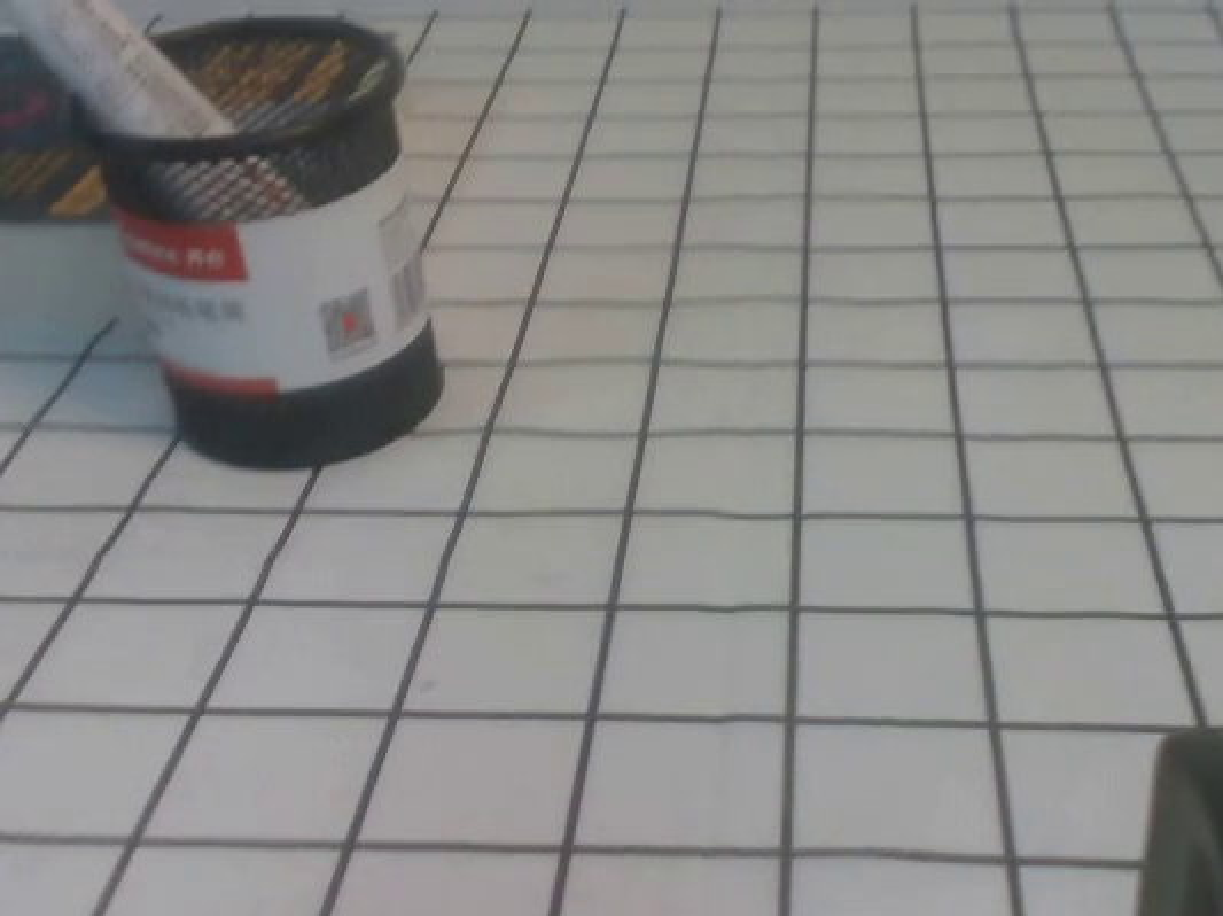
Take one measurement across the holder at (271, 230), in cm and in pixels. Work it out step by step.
Real span ≈ 7.7 cm
Opposite edges: (127, 262), (409, 225)
Span in pixels = √((409 − 127)² + (262 − 225)²) = 284 px
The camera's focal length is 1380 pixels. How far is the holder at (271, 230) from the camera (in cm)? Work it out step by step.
Distance from the camera = focal length × real span ÷ span in pixels = 1380 × 7.7 ÷ 284 = 37.4 cm
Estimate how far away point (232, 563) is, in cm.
38.4
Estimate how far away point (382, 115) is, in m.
0.386
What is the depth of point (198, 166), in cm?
35.9
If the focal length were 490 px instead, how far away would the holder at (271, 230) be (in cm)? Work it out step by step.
Distance from the camera = focal length × real span ÷ span in pixels = 490 × 7.7 ÷ 284 = 13.3 cm
